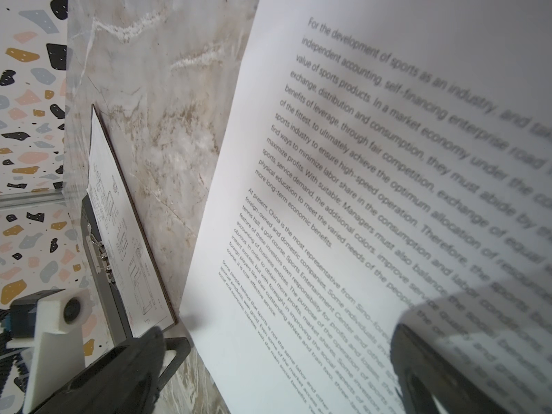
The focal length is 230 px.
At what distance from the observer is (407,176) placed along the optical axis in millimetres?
83

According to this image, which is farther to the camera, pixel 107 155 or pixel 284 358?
pixel 107 155

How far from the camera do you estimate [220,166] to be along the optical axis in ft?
0.52

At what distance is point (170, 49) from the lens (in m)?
0.17

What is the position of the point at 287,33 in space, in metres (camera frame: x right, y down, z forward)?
(0.005, -0.075, 0.105)

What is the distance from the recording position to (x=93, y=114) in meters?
0.34

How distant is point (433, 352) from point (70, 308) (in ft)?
0.90

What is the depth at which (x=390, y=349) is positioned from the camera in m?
0.10

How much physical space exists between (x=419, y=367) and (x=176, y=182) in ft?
0.66

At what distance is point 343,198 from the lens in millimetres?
101

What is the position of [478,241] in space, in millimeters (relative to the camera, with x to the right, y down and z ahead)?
(64, 10, 72)

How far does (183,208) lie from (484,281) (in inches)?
7.89

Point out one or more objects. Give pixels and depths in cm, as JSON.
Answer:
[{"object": "text sheet", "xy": [311, 179], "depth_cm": 11.0}, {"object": "diagram sheet", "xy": [114, 222], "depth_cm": 36.5}]

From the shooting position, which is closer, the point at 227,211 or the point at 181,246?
the point at 227,211

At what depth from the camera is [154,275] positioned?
0.28m

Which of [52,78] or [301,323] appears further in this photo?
[52,78]

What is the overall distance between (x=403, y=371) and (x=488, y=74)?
96 mm

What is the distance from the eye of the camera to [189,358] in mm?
259
